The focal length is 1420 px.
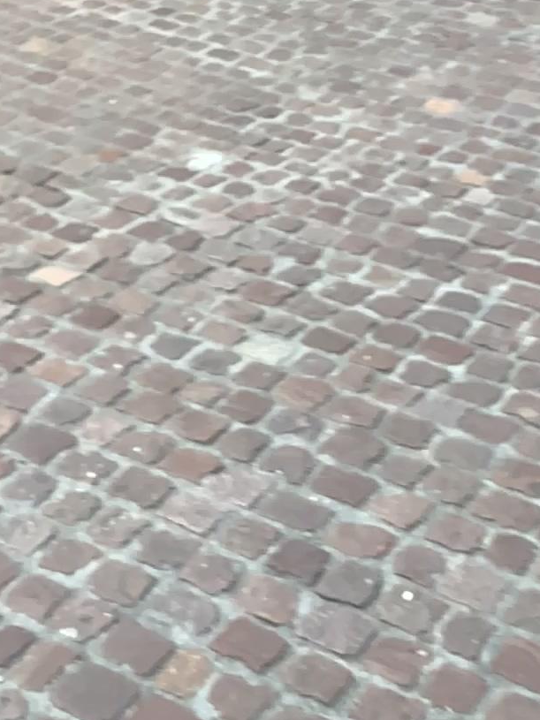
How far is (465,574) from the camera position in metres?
2.31

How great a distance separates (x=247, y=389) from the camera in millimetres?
2777

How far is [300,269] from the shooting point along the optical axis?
322 cm

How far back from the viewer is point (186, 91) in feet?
13.8

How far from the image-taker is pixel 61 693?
206cm

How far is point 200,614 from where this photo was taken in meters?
2.21

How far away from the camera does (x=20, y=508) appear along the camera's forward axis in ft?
7.97

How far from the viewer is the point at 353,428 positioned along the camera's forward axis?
2.67m

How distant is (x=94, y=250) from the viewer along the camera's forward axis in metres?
3.28

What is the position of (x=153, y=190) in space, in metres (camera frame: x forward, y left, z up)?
(3.58, 0.30, 0.43)
